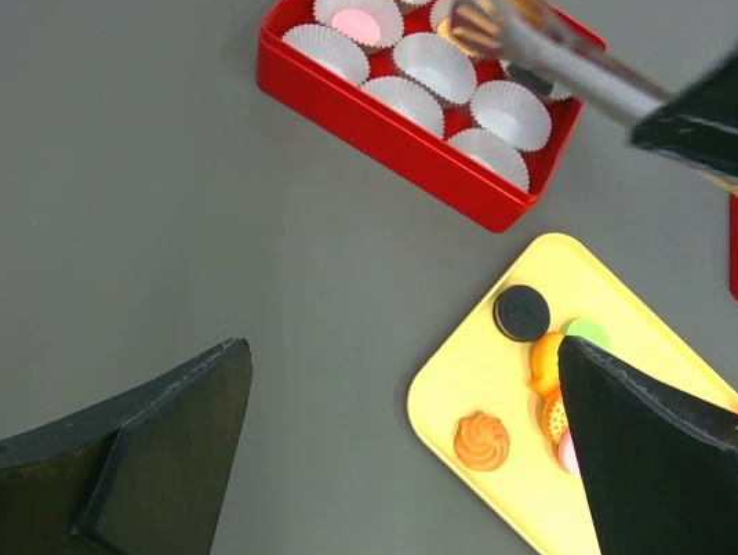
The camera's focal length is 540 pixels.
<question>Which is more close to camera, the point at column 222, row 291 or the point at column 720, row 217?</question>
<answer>point at column 222, row 291</answer>
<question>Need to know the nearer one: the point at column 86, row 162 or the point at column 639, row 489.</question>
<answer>point at column 639, row 489</answer>
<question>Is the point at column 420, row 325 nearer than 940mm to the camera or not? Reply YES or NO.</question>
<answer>YES</answer>
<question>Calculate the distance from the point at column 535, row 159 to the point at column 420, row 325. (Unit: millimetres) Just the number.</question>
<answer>180</answer>
